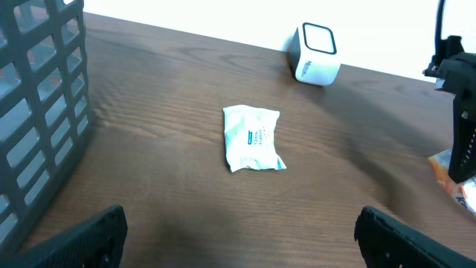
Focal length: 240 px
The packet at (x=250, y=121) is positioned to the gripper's right.
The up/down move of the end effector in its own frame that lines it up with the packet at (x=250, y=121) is 2 in down.
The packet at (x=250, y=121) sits 13 in from the camera.
